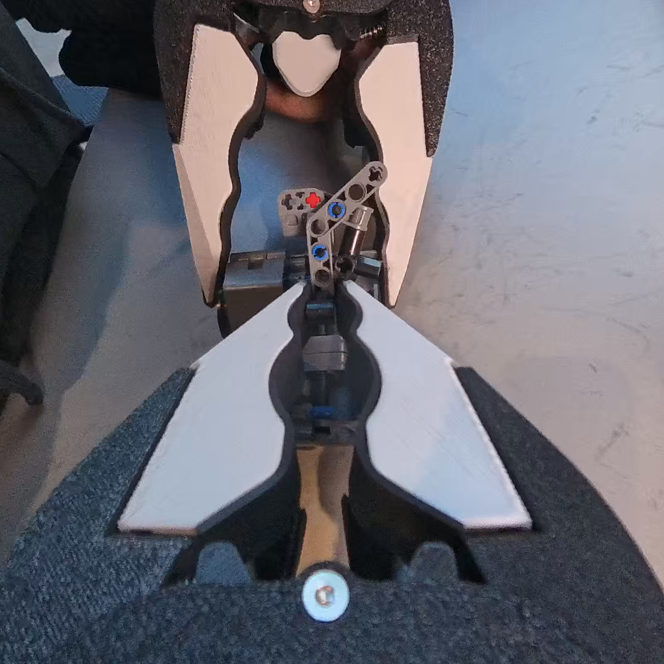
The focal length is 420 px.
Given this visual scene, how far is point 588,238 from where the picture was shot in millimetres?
187

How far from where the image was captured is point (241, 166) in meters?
0.252

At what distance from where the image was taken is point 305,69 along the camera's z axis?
174 mm

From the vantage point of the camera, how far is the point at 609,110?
8.11 inches

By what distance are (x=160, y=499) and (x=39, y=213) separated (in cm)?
25.6

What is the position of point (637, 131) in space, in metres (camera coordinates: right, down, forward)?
(0.146, -0.096, 0.199)

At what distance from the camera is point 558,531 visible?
0.064m

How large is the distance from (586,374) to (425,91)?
128 mm

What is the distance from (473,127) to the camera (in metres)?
0.222

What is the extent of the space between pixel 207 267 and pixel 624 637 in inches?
6.37

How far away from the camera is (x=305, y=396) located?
0.514 ft

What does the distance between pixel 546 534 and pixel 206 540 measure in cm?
5.1

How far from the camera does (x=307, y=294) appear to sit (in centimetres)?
13.3

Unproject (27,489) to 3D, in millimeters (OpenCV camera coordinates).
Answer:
(-153, 78, 208)

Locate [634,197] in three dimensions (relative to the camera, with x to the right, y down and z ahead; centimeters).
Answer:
(13.6, -6.1, 18.8)

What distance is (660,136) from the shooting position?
0.641ft
